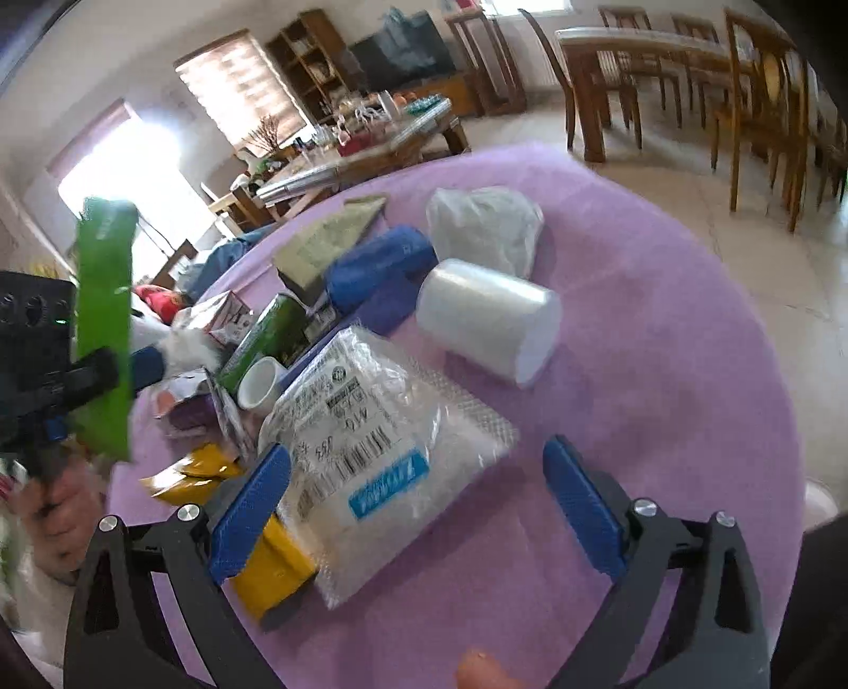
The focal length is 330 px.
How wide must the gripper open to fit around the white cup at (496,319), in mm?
35 mm
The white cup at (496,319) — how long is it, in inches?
2.3 in
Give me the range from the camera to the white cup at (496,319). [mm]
113 mm
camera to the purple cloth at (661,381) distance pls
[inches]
3.8 in
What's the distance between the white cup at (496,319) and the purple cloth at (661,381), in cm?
6.9 cm
